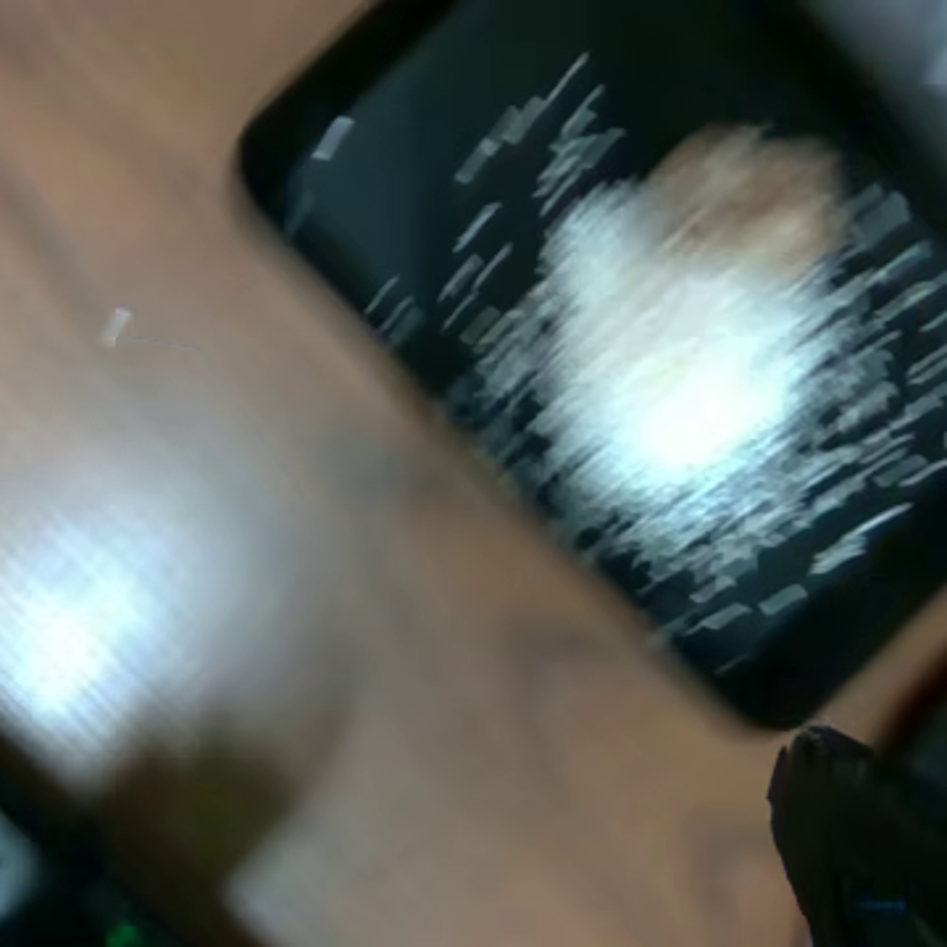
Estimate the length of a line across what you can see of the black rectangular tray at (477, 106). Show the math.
True size ≈ 18.3 cm
Edge pixels: (488, 454), (876, 103)
Size in the image = √((876 - 488)² + (454 - 103)²) = 523 px
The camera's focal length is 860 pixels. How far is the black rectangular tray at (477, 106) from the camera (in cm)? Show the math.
Depth = focal length × true size / size in the image = 860 × 18.3 / 523 = 30.1 cm
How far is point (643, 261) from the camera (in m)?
0.30
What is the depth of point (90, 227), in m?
0.30
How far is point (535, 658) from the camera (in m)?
0.32
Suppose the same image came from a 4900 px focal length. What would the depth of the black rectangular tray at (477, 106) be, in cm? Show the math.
Depth = focal length × true size / size in the image = 4900 × 18.3 / 523 = 171.5 cm
